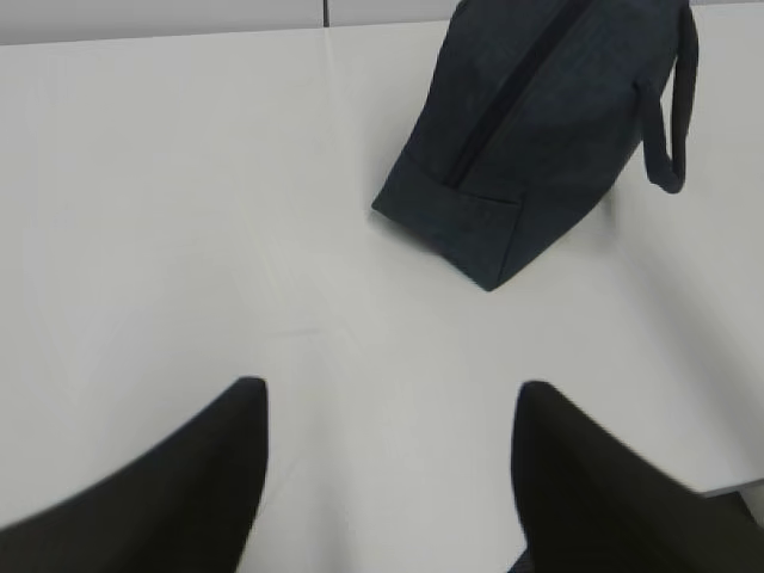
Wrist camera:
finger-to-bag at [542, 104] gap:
20.6 cm
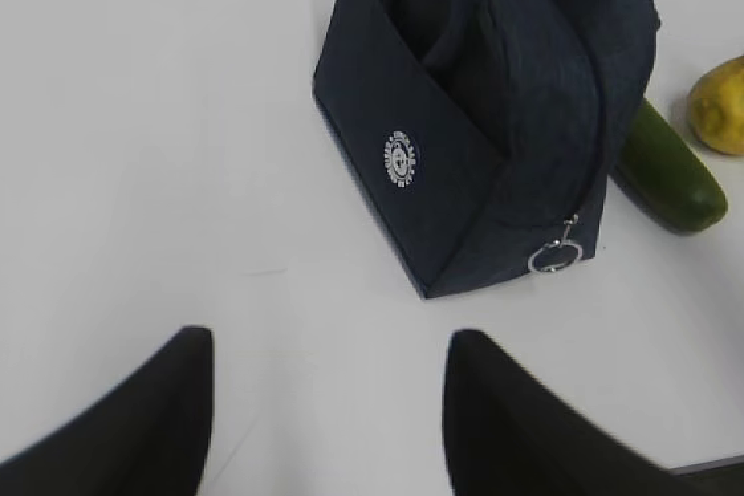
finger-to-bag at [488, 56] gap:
20.8 cm
